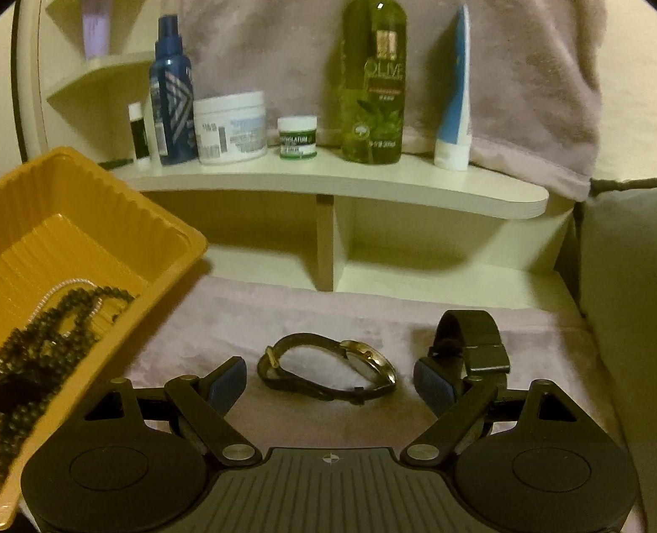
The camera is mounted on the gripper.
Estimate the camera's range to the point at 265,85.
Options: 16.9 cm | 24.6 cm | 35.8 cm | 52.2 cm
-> 24.6 cm
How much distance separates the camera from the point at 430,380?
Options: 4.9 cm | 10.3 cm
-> 10.3 cm
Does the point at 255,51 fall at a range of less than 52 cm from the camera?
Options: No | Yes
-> Yes
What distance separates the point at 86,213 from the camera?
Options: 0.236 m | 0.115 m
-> 0.236 m
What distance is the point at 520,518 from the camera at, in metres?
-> 0.031 m
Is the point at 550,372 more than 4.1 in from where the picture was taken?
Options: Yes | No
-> Yes
